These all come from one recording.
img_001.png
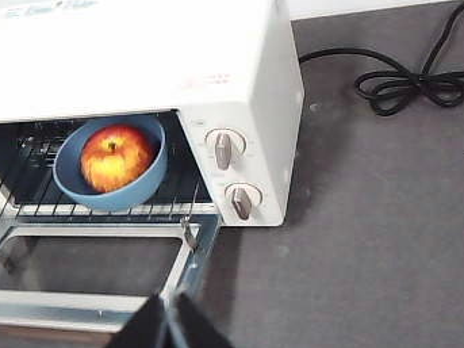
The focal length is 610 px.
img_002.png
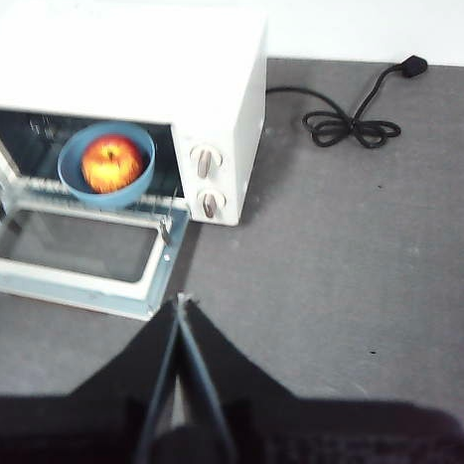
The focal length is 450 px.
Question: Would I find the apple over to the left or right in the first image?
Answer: left

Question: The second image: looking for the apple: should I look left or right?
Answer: left

